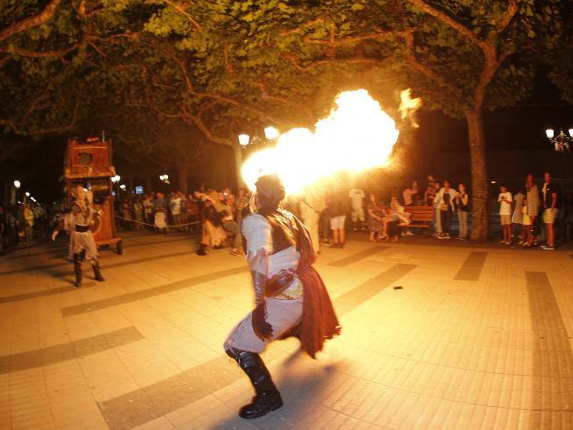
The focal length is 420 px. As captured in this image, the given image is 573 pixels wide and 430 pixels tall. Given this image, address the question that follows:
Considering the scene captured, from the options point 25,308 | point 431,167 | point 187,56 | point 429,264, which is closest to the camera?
point 25,308

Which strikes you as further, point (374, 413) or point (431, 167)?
point (431, 167)

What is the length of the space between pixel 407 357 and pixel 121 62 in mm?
15093

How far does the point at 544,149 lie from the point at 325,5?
2962 cm

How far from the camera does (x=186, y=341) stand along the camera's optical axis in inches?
216

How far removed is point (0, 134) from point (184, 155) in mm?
10855

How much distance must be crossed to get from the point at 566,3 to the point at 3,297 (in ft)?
52.2

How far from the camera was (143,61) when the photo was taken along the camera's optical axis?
16.0 metres

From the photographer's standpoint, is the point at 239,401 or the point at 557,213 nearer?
the point at 239,401

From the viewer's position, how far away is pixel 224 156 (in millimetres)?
38815

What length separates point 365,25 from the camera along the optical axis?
38.4 ft

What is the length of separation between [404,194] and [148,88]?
11.9 m

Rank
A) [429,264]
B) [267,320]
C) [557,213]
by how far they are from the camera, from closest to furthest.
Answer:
[267,320], [429,264], [557,213]

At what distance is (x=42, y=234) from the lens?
26.6 m

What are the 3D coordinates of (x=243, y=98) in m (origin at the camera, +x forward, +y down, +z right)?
(17.86, -4.96, -1.82)

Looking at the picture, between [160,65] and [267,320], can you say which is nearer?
[267,320]

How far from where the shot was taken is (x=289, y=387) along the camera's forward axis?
413cm

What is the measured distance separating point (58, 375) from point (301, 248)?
3195 millimetres

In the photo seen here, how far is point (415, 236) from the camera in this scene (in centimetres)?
1433

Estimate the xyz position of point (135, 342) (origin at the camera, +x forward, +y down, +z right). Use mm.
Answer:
(5556, 1665, -1962)

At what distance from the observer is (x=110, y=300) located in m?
7.79

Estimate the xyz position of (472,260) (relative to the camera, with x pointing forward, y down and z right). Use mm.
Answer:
(9789, 1078, 4413)

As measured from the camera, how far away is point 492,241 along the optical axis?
12.7 metres
